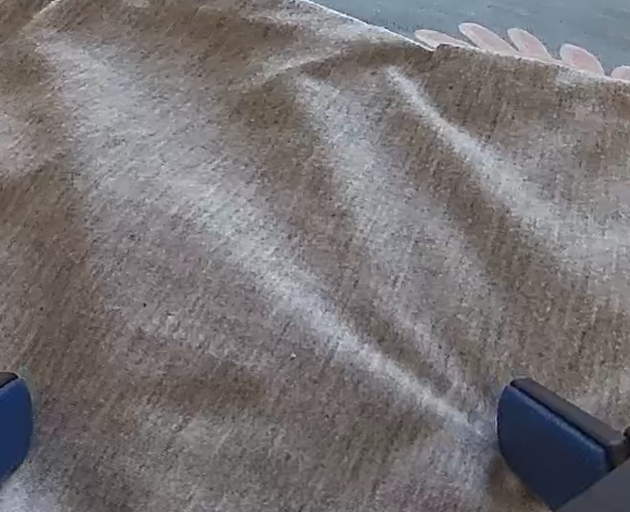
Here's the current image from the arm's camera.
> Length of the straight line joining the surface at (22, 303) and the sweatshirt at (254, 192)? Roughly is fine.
69 mm.
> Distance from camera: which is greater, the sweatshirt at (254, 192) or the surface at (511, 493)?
The sweatshirt at (254, 192).
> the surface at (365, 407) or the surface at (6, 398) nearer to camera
The surface at (6, 398).
